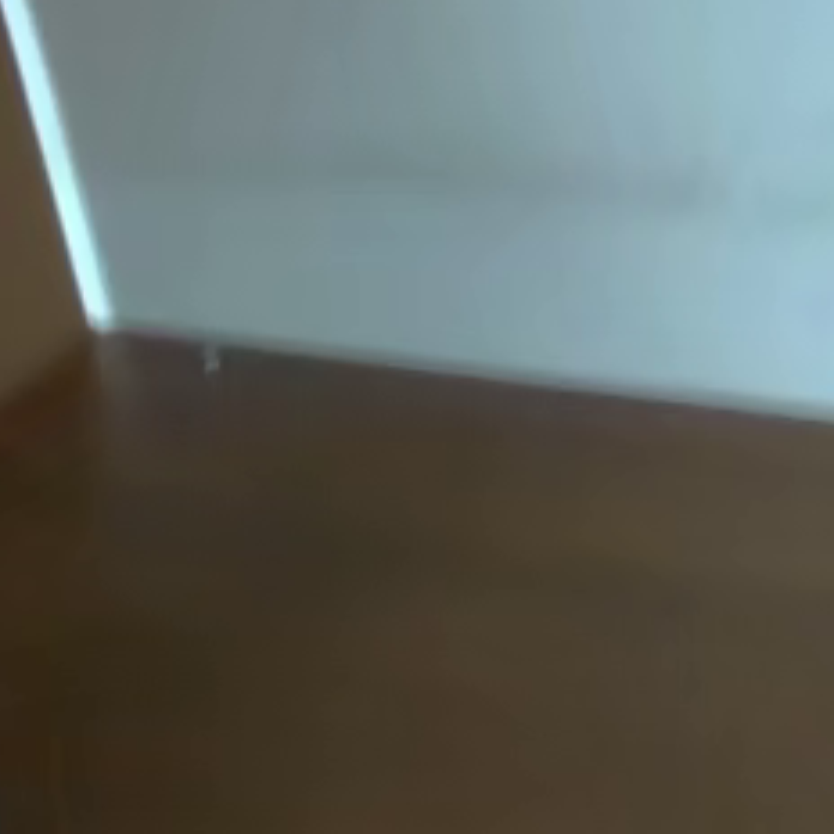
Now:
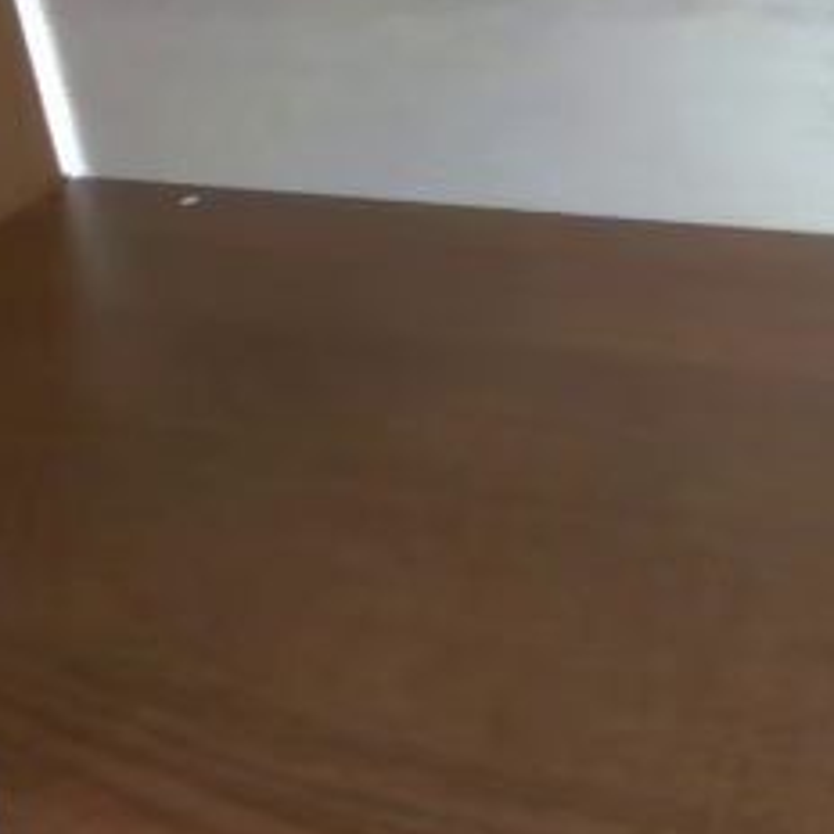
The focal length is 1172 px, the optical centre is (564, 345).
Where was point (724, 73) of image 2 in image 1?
[720, 267]
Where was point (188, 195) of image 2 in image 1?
[211, 359]
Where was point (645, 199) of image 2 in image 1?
[645, 374]
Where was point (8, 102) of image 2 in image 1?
[39, 263]
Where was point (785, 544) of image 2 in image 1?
[771, 786]
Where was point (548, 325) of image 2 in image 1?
[553, 521]
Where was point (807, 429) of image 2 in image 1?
[793, 652]
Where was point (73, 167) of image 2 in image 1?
[101, 320]
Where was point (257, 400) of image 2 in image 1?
[281, 605]
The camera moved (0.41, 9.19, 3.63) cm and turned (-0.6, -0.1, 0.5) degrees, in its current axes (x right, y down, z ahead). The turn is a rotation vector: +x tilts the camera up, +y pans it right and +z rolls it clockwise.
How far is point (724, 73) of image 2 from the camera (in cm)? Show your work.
In image 1: (720, 267)
Lens distortion: small
Without the rotation = (720, 267) rotated by (0.6, 0.1, -0.5) degrees = (721, 253)
Parallax in y = 253 - 73 = 180 px
Pixels from centre = 253 - 345 = -92 px
Depth = (focal length × move down - pixels from centre × move ahead) / parallax = (1172 × 9.19 - (-92) × 3.63) / 180 = (10770.68 - (-333.96)) / 180 = 11104.64 / 180 = 61.7 cm
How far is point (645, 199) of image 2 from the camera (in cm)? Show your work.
In image 1: (645, 374)
Lens distortion: small
Without the rotation = (645, 374) rotated by (0.6, 0.1, -0.5) degrees = (647, 361)
Parallax in y = 361 - 199 = 162 px
Pixels from centre = 361 - 345 = 16 px
Depth = (focal length × move down - pixels from centre × move ahead) / parallax = (1172 × 9.19 - 16 × 3.63) / 162 = (10770.68 - 58.08) / 162 = 10712.6 / 162 = 66.1 cm
